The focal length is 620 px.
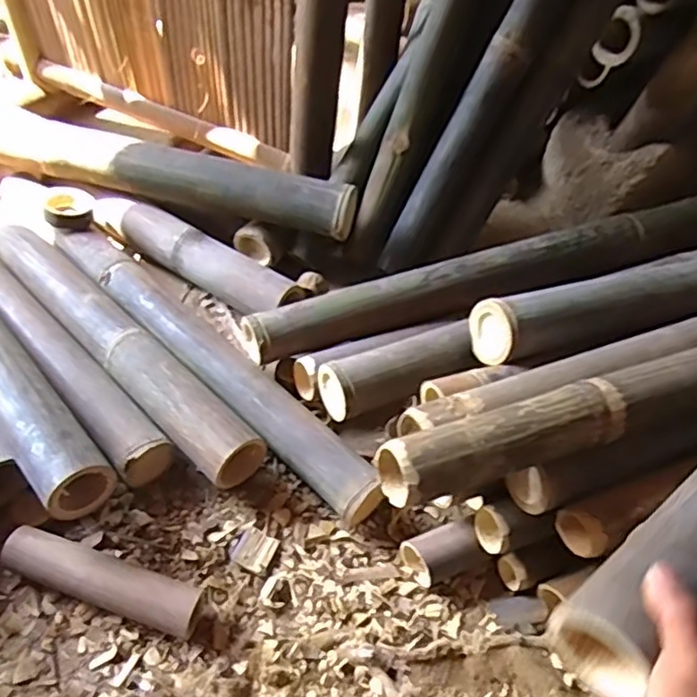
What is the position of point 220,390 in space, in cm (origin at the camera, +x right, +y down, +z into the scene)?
(-16.5, 5.8, 78.1)

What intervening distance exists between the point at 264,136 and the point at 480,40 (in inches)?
13.55

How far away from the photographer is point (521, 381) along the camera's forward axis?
0.658 meters

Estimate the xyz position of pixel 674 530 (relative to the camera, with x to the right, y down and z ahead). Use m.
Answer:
(0.230, 0.133, 0.451)

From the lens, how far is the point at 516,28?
0.914 metres

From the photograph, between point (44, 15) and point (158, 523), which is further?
point (44, 15)

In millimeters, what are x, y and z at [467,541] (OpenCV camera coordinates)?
(131, 219, 684)

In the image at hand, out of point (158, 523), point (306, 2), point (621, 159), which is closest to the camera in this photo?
point (158, 523)

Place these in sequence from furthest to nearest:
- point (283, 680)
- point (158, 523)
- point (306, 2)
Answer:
point (306, 2) → point (158, 523) → point (283, 680)

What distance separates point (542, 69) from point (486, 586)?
0.686 m

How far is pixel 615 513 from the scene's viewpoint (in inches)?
24.30

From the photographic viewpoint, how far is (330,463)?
0.719 m

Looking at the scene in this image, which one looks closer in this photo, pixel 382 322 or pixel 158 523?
pixel 158 523

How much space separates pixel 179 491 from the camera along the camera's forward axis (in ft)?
2.402

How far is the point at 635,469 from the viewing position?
2.132 ft

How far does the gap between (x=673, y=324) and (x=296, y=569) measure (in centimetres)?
51.1

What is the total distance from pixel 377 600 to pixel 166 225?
62.9 cm

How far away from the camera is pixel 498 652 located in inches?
24.63

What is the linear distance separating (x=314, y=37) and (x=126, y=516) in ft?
2.211

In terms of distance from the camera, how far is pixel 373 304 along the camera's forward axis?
88.5cm

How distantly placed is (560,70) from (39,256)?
0.765m

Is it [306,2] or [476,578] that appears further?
[306,2]

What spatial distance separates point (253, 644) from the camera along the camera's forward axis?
61.5 cm
